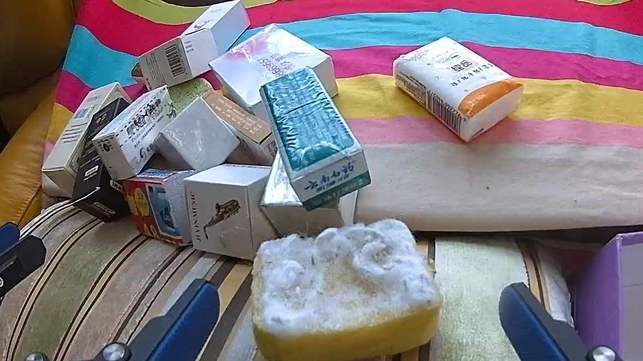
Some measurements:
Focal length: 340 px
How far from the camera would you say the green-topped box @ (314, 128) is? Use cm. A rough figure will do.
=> 14 centimetres
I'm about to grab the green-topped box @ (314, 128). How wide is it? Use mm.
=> 30 millimetres
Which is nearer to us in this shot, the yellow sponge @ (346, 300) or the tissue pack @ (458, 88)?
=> the yellow sponge
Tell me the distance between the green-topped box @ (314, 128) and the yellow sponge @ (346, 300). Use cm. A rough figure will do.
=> 7 centimetres
